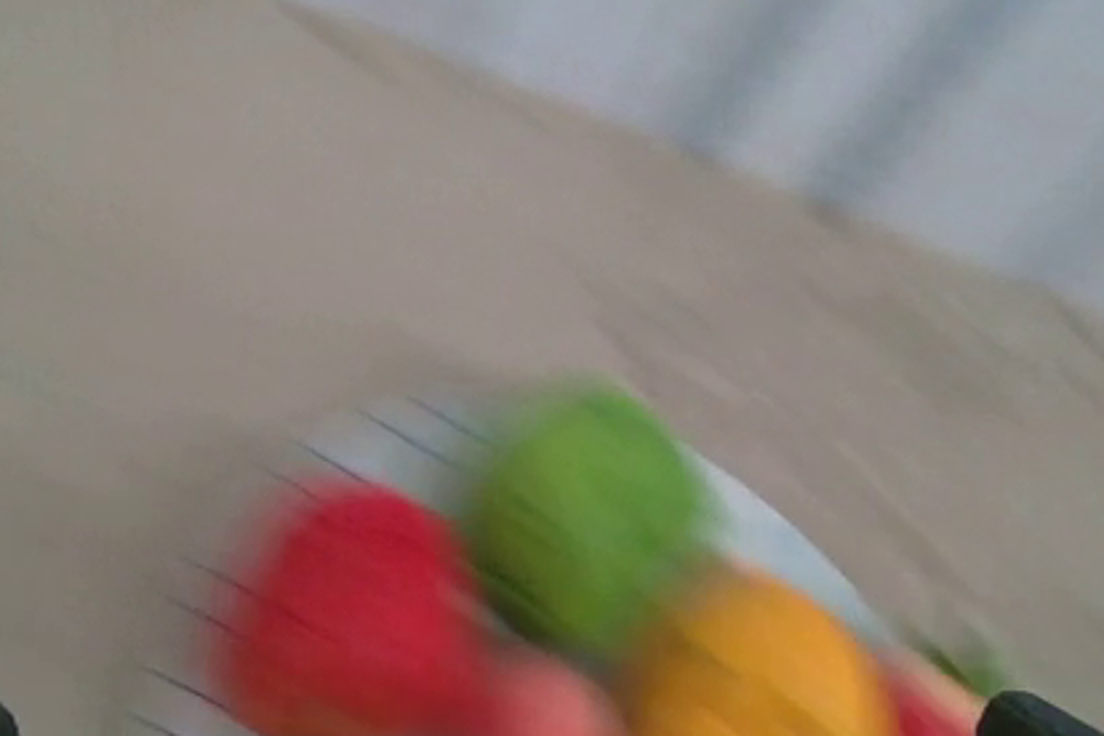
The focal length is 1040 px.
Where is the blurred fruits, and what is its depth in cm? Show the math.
Location: (588, 518)
Edges: (496, 612), (661, 427)
Span in pixels = √((661 − 496)² + (612 − 427)²) = 248 px
Physical span ≈ 6.9 cm
Distance = focal length × physical span / span in pixels = 1040 × 6.9 / 248 = 28.9 cm
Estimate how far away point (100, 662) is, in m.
0.260
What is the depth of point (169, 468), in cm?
30.3
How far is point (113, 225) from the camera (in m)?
0.352
